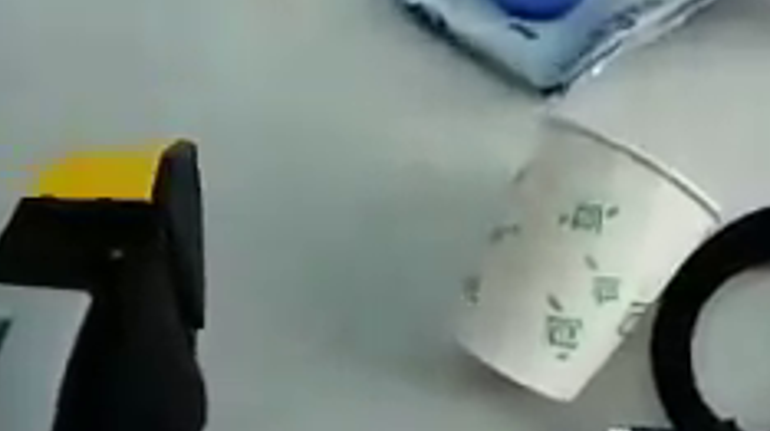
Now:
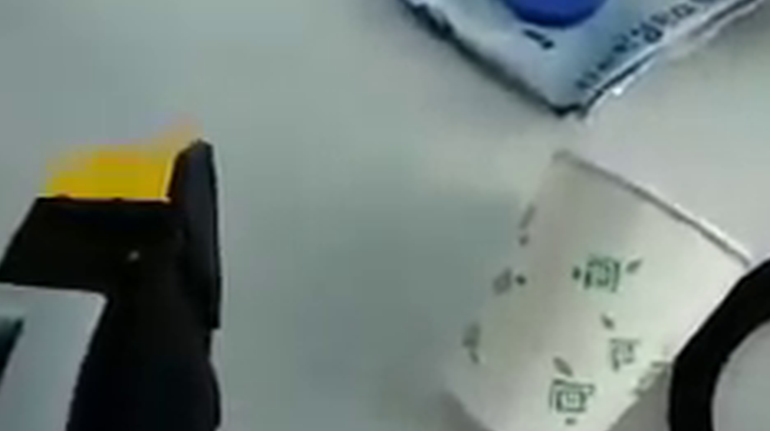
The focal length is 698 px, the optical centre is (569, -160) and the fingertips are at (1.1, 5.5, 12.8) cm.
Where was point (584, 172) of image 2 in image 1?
[571, 134]
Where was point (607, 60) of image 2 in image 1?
[585, 47]
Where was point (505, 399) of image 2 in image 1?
[503, 336]
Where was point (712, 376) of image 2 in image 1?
[689, 324]
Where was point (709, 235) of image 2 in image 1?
[684, 188]
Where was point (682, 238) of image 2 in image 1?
[660, 190]
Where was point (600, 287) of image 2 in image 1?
[585, 230]
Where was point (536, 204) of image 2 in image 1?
[526, 166]
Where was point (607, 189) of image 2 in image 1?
[592, 148]
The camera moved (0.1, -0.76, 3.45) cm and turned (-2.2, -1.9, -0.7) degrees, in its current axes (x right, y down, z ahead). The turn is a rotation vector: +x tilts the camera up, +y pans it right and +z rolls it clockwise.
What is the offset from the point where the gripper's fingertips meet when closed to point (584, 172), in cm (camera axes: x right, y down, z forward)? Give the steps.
In image 1: (571, 134)
Lens distortion: too large to triangulate
Estimated depth ≈ 17.9 cm
Right of the camera ≈ 0.4 cm
Down from the camera ≈ 9.3 cm
Offset = (right, down, depth) - fingertips = (0.4, 9.3, 17.9) - (1.1, 5.5, 12.8) = (-0.7, 3.8, 5.1) cm
Would closing now pinch that exact spot? no
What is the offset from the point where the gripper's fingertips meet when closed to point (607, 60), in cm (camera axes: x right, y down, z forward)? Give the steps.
In image 1: (585, 47)
Lens distortion: small
Without the rotation = (585, 47) rotated by (2.2, 1.9, 0.7) degrees = (606, 19)
Shift in y = 19 - 60 = -41 px
Pixels from centre = 19 - (-160) = 179 px
Depth = (focal length · move down - pixels from centre · move ahead) / shift = (698 · (-0.76) - 179 · 3.45) / (-41) = (-530.48 - 617.55) / (-41) = -1148.03 / (-41) = 28.0 cm
Right of the camera ≈ 1.5 cm
Down from the camera ≈ 9.2 cm
Offset = (right, down, depth) - fingertips = (1.5, 9.2, 28.0) - (1.1, 5.5, 12.8) = (0.4, 3.7, 15.2) cm
Would closing now pinch that exact spot? no
